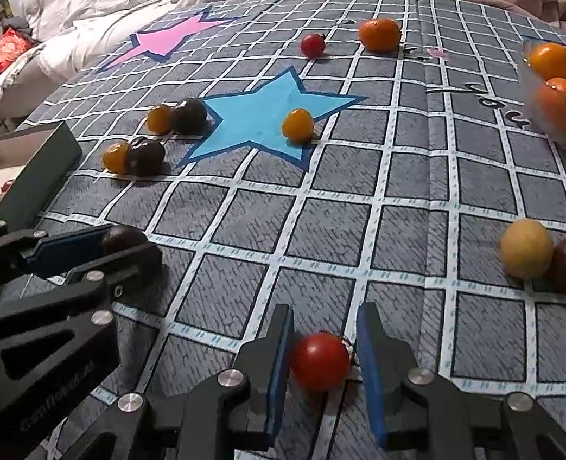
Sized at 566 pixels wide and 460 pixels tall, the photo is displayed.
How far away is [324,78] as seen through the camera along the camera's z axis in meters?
0.247

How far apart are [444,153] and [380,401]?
152mm

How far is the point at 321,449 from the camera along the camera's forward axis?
9.8 centimetres

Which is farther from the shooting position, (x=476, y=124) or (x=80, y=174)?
(x=80, y=174)

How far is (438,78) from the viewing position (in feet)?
0.744

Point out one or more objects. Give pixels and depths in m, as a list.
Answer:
- red cherry tomato (320, 361): 0.102 m

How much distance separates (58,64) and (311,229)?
1670 mm

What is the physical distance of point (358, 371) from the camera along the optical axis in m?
0.112

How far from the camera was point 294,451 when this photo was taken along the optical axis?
0.099 m

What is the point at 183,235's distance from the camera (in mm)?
169

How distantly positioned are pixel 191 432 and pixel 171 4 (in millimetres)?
1287

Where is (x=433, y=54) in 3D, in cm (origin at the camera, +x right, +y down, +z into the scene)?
(13.4, -16.4, 25.5)

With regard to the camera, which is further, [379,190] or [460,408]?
[379,190]

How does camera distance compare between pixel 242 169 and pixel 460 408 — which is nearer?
pixel 460 408

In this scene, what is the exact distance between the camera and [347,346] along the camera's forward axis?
11.9 cm

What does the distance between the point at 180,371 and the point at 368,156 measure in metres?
0.146

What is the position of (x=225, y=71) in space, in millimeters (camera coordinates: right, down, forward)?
(-58, -149, 289)

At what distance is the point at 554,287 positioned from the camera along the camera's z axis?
11.2cm
